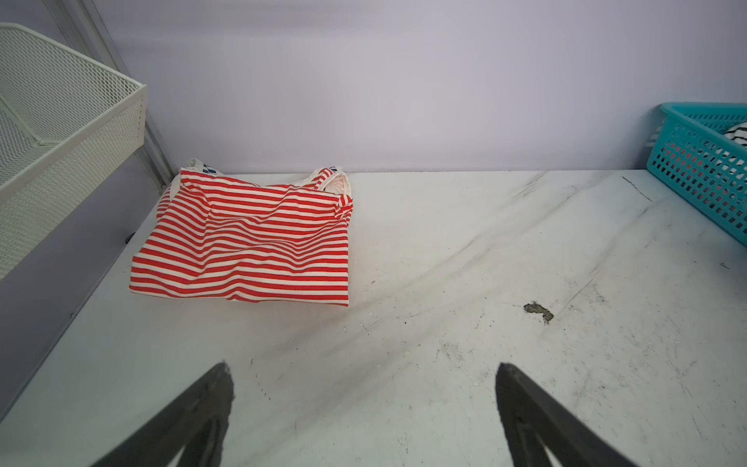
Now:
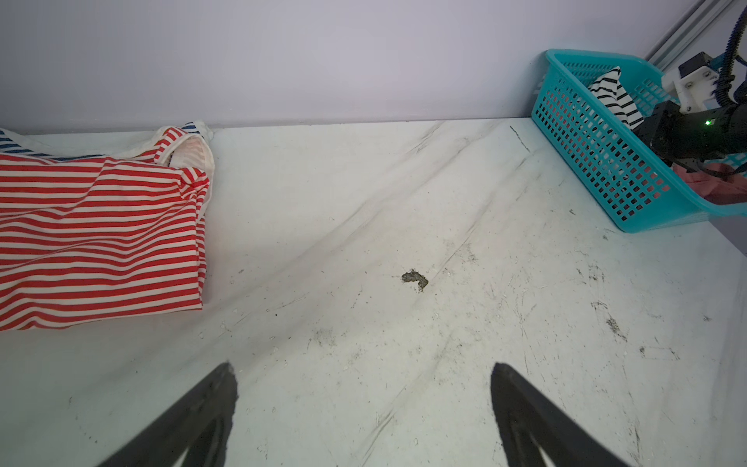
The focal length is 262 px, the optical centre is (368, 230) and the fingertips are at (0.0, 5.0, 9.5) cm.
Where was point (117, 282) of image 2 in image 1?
[296, 271]
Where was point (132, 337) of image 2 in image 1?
[293, 321]
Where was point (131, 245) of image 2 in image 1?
[300, 248]
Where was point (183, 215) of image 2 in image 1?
[337, 228]
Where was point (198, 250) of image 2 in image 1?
[347, 257]
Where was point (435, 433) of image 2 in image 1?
out of view
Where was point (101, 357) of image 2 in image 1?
[272, 333]
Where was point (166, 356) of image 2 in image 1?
[318, 341]
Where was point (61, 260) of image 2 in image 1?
[263, 250]
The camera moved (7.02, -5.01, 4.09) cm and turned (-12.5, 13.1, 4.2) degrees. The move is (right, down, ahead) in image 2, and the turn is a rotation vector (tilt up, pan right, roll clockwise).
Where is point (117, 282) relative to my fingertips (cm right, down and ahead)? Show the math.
Match in image 1: (296, 271)
Lens distortion: small
Corrected for the turn = (296, 271) rotated by (12.5, -13.1, -4.2) degrees = (229, 222)
Parallax in x = 229 - 117 = 112 px
Pixels from centre = 229 - 368 = -139 px
Depth = (focal length * move right - pixels from centre * move ahead) / parallax = (262 * 7.02 - (-139) * 4.09) / 112 = (1839.24 - (-568.51)) / 112 = 2407.75 / 112 = 21.5 cm
Right of the camera ≈ -20.7 cm
Down from the camera ≈ 4.1 cm
Offset = (right, down, depth) - fingertips = (-20.7, 4.1, 21.5) - (0.0, 5.0, 9.5) = (-20.7, -0.9, 12.0) cm
Would the fingertips close on that exact spot? no
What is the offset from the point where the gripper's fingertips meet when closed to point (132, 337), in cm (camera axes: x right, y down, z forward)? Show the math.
Match in image 1: (293, 321)
Lens distortion: small
Corrected for the turn = (293, 321) rotated by (12.5, -13.1, -4.2) degrees = (234, 273)
Parallax in x = 234 - 132 = 102 px
Pixels from centre = 234 - 368 = -134 px
Depth = (focal length * move right - pixels from centre * move ahead) / parallax = (262 * 7.02 - (-134) * 4.09) / 102 = (1839.24 - (-548.06)) / 102 = 2387.3 / 102 = 23.4 cm
Right of the camera ≈ -21.2 cm
Down from the camera ≈ 9.0 cm
Offset = (right, down, depth) - fingertips = (-21.2, 9.0, 23.4) - (0.0, 5.0, 9.5) = (-21.2, 4.0, 13.9) cm
Would the fingertips close on that exact spot? no
